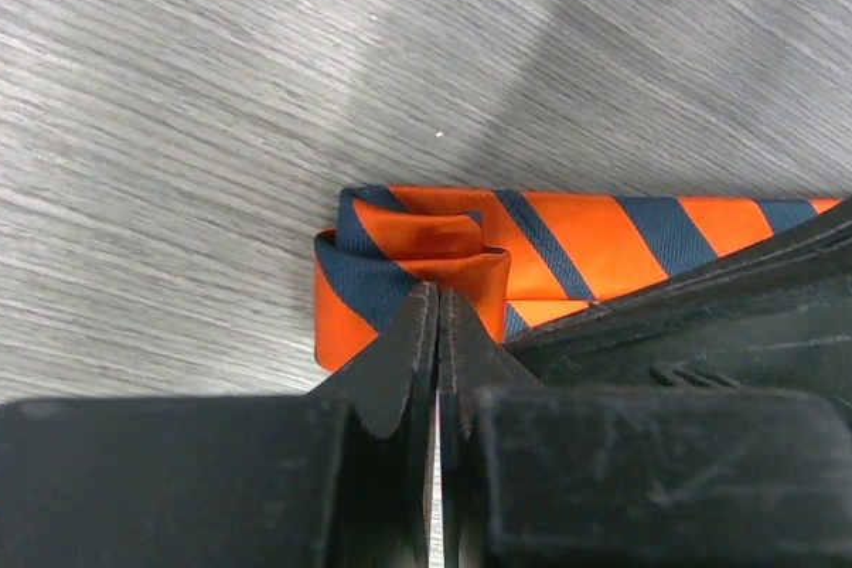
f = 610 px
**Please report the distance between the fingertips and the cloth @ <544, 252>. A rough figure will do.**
2 inches

